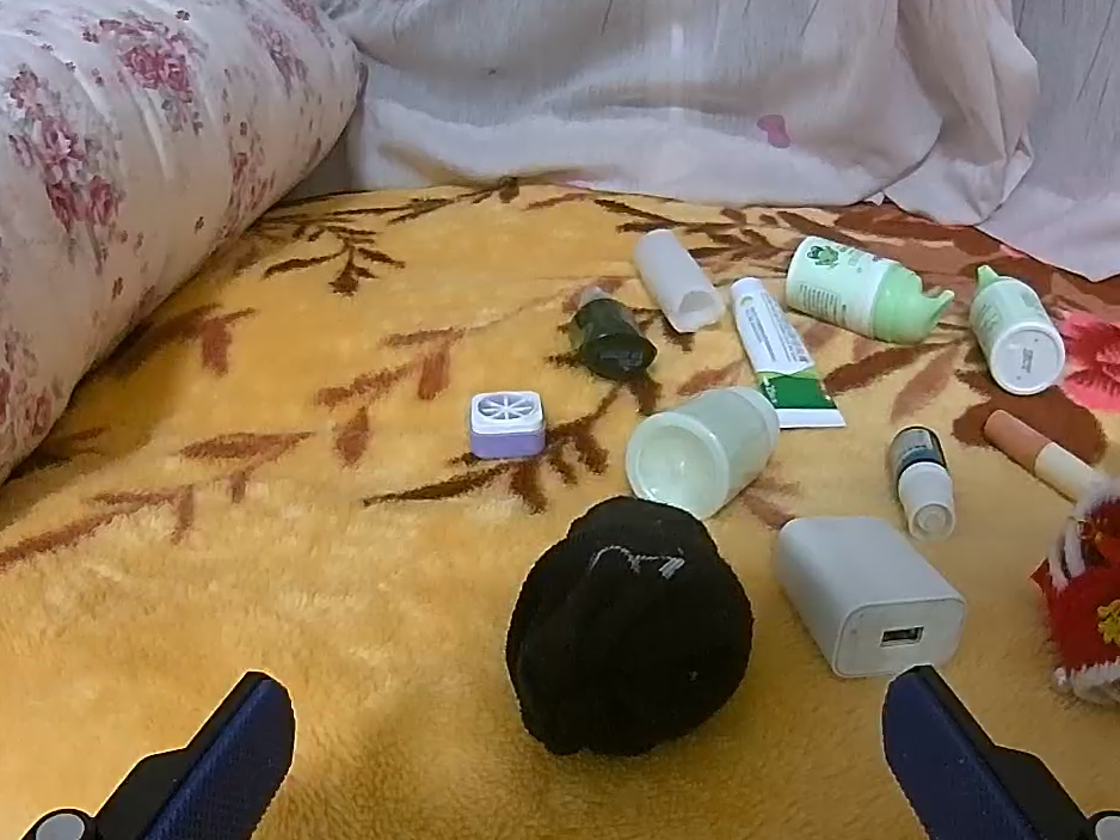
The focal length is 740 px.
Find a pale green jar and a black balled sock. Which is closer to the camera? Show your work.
Pale green jar: pixel (701, 451), depth ~ 25.4 cm
Black balled sock: pixel (629, 644), depth ~ 15.0 cm
Depths: 15.0 < 25.4
Closer to the camera: black balled sock
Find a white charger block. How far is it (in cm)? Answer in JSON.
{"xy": [868, 594], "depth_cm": 17.8}
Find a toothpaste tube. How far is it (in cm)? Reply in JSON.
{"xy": [781, 353], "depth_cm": 35.8}
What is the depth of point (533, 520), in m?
0.25
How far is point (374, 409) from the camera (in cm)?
33.4
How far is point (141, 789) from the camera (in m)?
0.07
